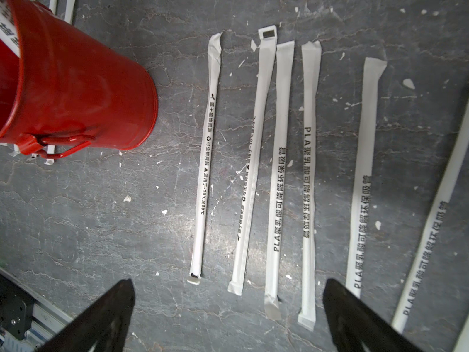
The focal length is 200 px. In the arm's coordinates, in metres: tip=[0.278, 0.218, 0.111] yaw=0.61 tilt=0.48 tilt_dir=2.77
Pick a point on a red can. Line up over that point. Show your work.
Red can: at (72, 94)
Spot straight below the gripper: (261, 225)
Gap right in the image ≈ -0.115 m
Gap up in the image ≈ 0.097 m
Image right, in the arm's axes = (cos(yaw), sin(yaw)) = (cos(0.61), sin(0.61)) = (0.820, 0.573)
Image up, in the arm's axes = (-sin(yaw), cos(yaw)) = (-0.573, 0.820)
Move = gap right × image right + gap up × image up = -0.115 × (0.820, 0.573) + 0.097 × (-0.573, 0.820) = (-0.150, 0.014) m
New position = tip + move = (0.278, 0.218) + (-0.150, 0.014) = (0.128, 0.232) m
Length of the move = √((-0.150)² + 0.014²) = 0.151 m
Already lined up (within 0.02 m)? 0.151 ≥ 0.02, so no
